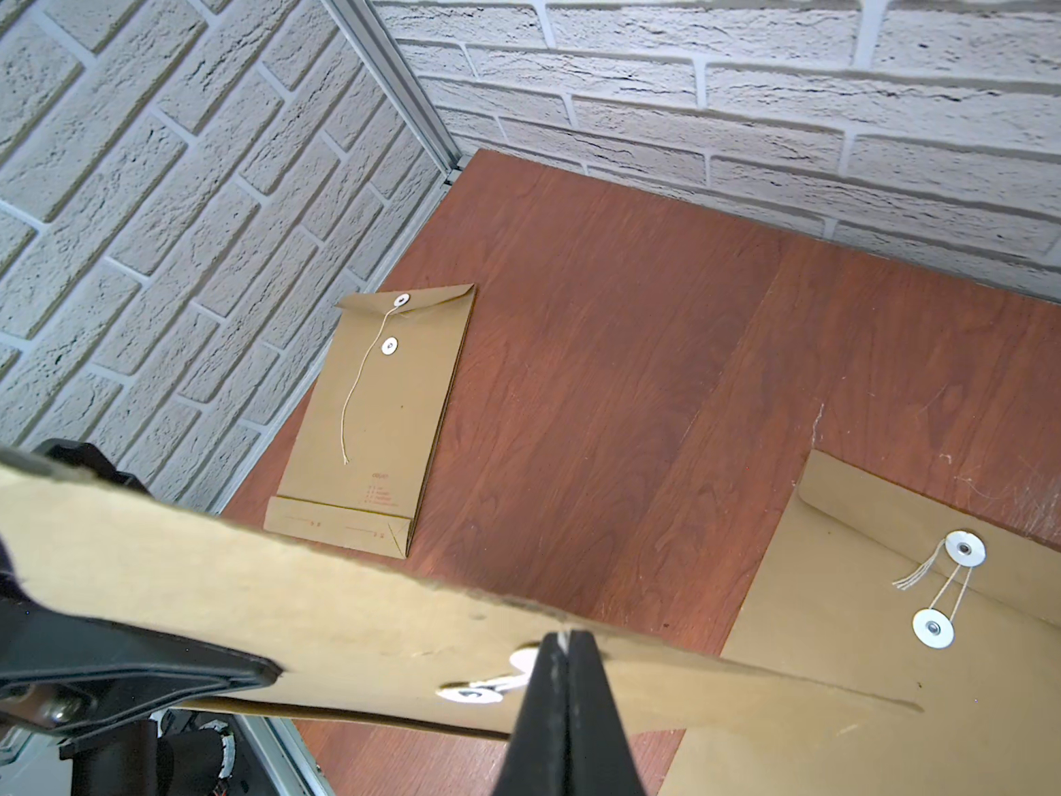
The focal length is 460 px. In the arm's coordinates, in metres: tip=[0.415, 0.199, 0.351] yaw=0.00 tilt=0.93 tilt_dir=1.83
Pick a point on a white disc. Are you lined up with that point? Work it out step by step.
White disc: at (934, 631)
Going straight down, the gripper lands at: (702, 633)
Offset right in the picture ≈ 0.165 m
Offset up in the picture ≈ 0.003 m
Picture right, in the arm's axes = (cos(yaw), sin(yaw)) = (cos(0.00), sin(0.00)) = (1.000, 0.000)
Picture up, in the arm's axes = (-sin(yaw), cos(yaw)) = (0.000, 1.000)
Move = offset right * picture right + offset up * picture up = 0.165 * (1.000, 0.000) + 0.003 * (0.000, 1.000) = (0.165, 0.003) m
Goal = tip + move = (0.415, 0.199) + (0.165, 0.003) = (0.580, 0.202) m
Length of the move = sqrt(0.165^2 + 0.003^2) = 0.165 m
Lined up (within 0.02 m)? 0.165 >= 0.02, so no
